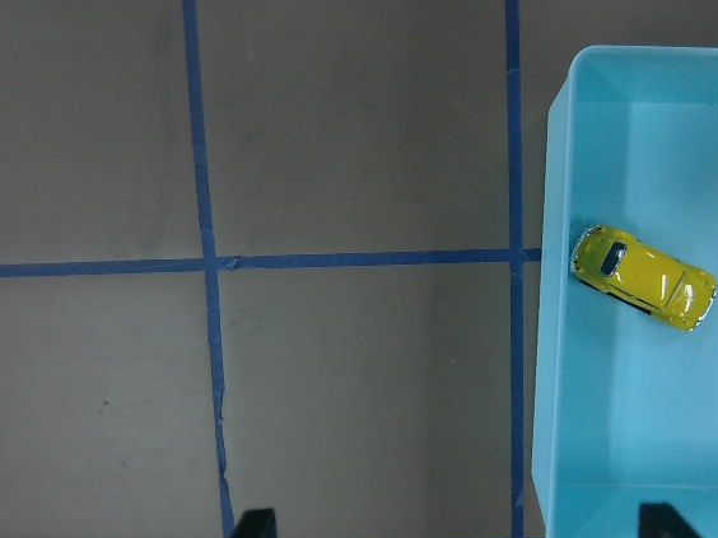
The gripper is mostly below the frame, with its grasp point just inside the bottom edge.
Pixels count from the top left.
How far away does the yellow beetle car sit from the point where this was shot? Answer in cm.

42.5 cm.

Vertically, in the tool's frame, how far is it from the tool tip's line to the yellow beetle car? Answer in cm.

Nudge it 4.5 cm up.

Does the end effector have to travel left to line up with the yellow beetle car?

No.

